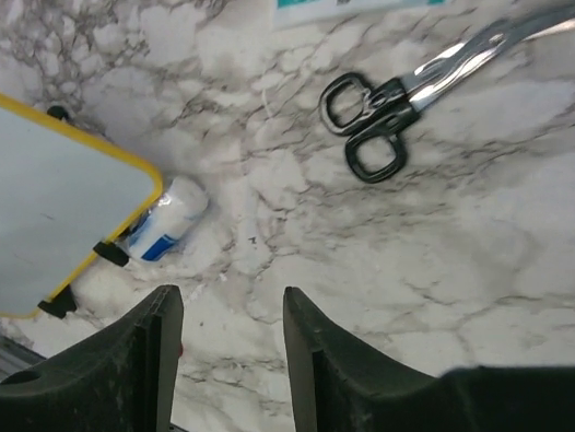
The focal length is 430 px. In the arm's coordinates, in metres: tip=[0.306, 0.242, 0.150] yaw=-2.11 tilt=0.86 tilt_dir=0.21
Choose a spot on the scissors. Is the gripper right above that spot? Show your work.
Scissors: pixel (388, 107)
Going straight down, the gripper lands at: (379, 223)
Error right in the image ≈ 0.004 m
Error up in the image ≈ 0.064 m
Image right, in the arm's axes = (cos(yaw), sin(yaw)) = (cos(-2.11), sin(-2.11)) = (-0.513, -0.858)
Image up, in the arm's axes = (-sin(yaw), cos(yaw)) = (0.858, -0.513)
Move = error right · image right + error up · image up = 0.004 · (-0.513, -0.858) + 0.064 · (0.858, -0.513) = (0.053, -0.036) m
Target = tip + move = (0.306, 0.242) + (0.053, -0.036) = (0.359, 0.206) m
Distance to move = √(0.053² + (-0.036)²) = 0.064 m
Lined up (within 0.02 m)? 0.064 ≥ 0.02, so no
